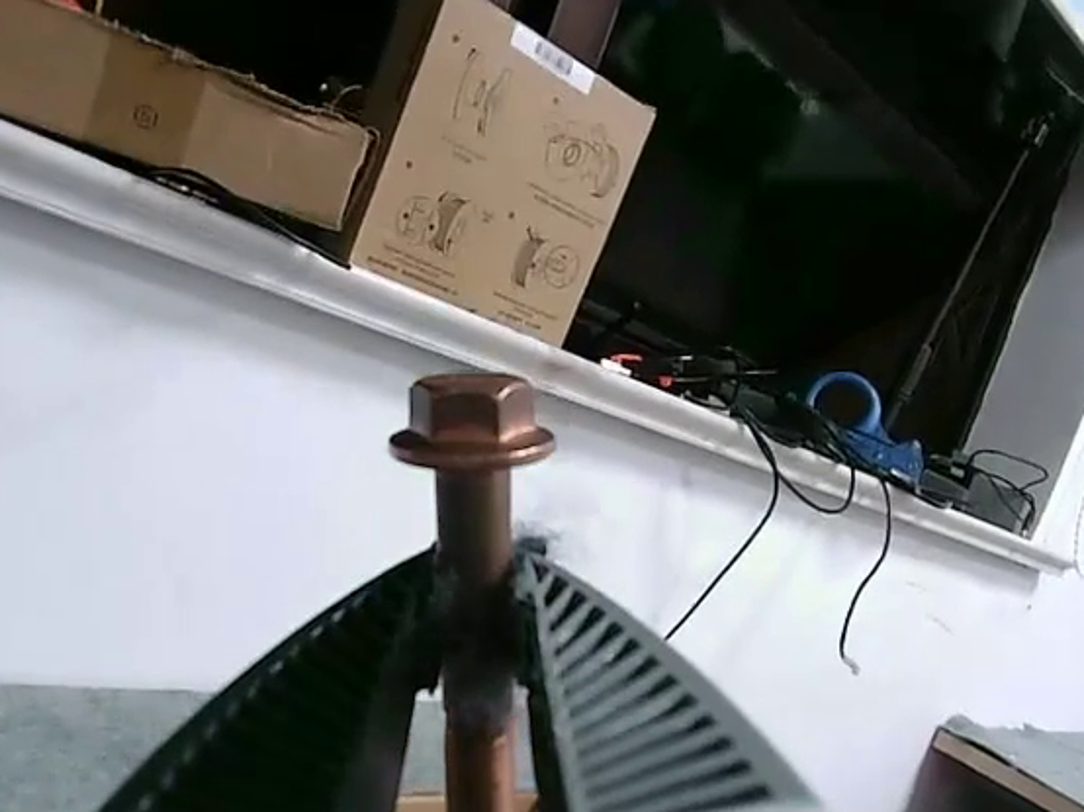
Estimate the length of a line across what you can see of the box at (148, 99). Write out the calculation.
Real size ~ 5.0 cm
Opposite edges: (128, 155), (168, 49)
Size in the image = sqrt((168 - 128)**2 + (155 - 49)**2) = 113 px
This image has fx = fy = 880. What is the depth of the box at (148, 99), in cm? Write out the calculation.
Depth = focal length * real size / size in the image = 880 * 5.0 / 113 = 38.9 cm
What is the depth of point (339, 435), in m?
0.54
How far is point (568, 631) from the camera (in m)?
0.10
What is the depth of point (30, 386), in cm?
43.5
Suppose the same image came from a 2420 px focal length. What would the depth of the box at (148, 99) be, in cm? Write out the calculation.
Depth = focal length * real size / size in the image = 2420 * 5.0 / 113 = 107.1 cm
